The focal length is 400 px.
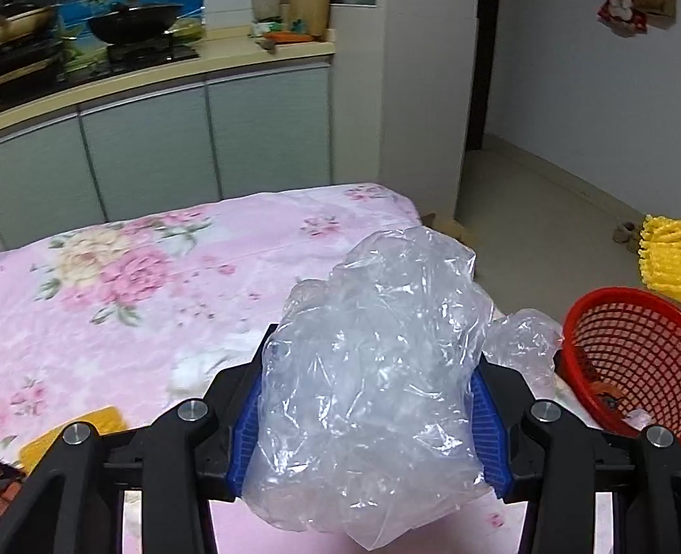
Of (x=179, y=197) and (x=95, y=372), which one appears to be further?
(x=179, y=197)

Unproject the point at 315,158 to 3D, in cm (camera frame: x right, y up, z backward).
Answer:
(-8.1, 37.7, -125.3)

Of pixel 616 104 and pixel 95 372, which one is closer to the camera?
pixel 95 372

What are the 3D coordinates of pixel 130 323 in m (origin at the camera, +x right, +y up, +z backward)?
(-0.188, -0.045, -0.325)

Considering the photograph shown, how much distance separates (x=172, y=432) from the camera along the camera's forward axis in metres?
0.071

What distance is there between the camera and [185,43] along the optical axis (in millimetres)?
1225

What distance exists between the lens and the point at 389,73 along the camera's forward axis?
89.5 centimetres

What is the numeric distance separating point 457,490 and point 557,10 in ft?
7.493

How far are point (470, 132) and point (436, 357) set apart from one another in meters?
2.491

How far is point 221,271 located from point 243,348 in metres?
0.102

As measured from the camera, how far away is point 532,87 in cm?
189.9

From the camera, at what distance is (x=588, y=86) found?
1587 mm

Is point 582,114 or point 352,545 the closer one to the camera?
point 352,545

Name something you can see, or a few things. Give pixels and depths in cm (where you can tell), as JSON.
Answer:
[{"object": "crumpled clear plastic bag", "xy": [371, 390]}, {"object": "basket", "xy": [647, 365], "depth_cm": 37.7}, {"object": "pink flowered table", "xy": [117, 299], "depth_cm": 34.4}]

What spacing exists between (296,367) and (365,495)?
3.6 cm

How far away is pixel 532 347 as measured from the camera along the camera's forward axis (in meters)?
0.102

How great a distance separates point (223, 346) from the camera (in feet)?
1.011

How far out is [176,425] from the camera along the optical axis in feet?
0.242
